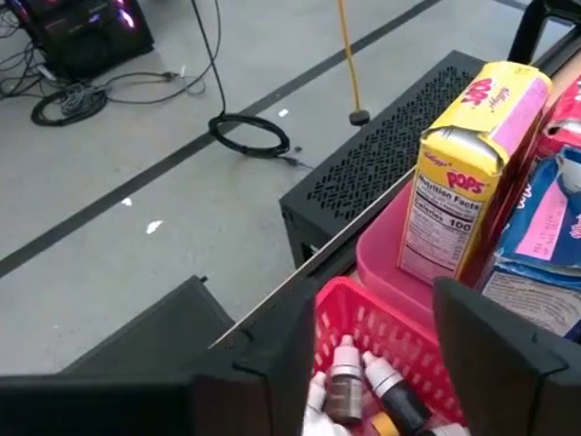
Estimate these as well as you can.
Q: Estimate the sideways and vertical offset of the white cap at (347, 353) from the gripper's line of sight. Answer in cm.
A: left 0 centimeters and down 9 centimeters
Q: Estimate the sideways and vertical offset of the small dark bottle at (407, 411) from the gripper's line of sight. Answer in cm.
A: right 3 centimeters and down 11 centimeters
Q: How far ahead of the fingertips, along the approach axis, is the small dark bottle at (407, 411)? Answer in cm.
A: 6 centimeters
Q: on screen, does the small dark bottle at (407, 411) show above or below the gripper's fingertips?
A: below
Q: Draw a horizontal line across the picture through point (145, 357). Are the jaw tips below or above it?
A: above
